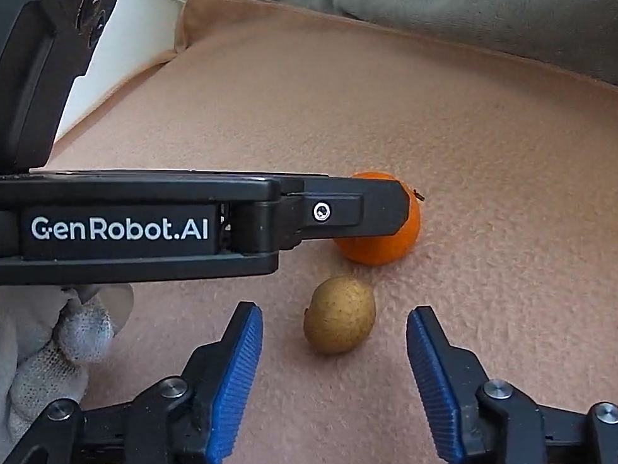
1. Who's closer to the camera, the tan cloth at x=574, y=206 or the small brown fruit at x=340, y=317?
the small brown fruit
2. how wide the small brown fruit at x=340, y=317 is (centimetres)?
approx. 2.2 centimeters
